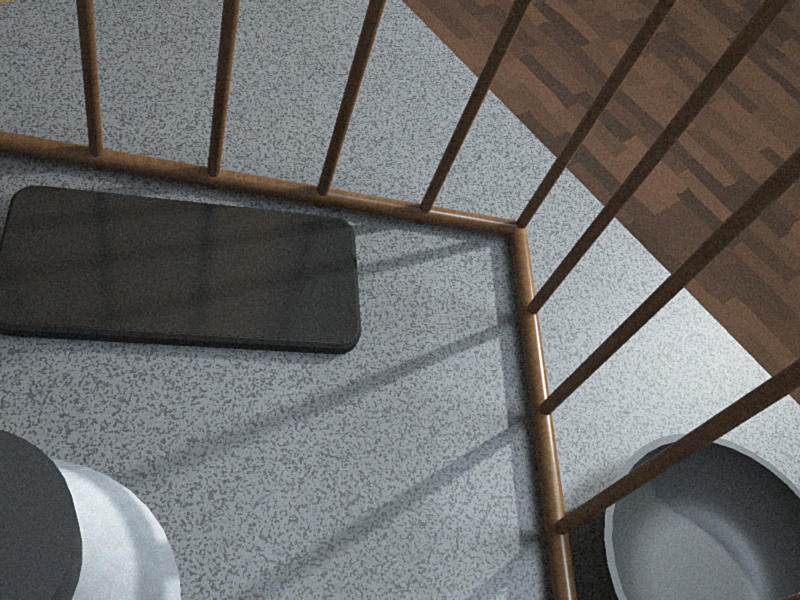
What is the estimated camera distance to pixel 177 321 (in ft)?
0.949

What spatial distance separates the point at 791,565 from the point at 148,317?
27.3 centimetres

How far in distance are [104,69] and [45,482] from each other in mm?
309

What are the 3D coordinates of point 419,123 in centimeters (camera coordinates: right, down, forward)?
(1.0, -9.4, 39.9)

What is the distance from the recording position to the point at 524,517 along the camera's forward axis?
0.965 ft

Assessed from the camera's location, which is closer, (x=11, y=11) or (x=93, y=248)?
(x=93, y=248)

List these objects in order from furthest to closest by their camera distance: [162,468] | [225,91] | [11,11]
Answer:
1. [11,11]
2. [225,91]
3. [162,468]

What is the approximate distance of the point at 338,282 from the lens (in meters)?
0.320

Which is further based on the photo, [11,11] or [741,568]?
[11,11]

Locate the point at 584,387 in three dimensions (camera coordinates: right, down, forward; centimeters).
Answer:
(8.2, 3.9, 33.6)

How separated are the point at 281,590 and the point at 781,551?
202 mm

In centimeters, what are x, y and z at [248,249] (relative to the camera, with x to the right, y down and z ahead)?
(-6.4, -2.1, 31.6)

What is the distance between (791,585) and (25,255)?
32.6 centimetres

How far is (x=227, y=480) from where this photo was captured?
0.270 meters

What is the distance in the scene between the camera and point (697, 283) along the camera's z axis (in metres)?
1.471

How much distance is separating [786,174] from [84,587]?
18.2 cm

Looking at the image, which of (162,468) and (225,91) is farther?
(225,91)

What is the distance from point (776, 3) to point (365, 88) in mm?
233

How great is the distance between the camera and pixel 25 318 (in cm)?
27.3

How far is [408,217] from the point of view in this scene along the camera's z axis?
0.354 m

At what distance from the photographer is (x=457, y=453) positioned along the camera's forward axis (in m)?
0.301

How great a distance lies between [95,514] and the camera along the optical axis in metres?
0.124

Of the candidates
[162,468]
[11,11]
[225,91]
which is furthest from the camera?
[11,11]
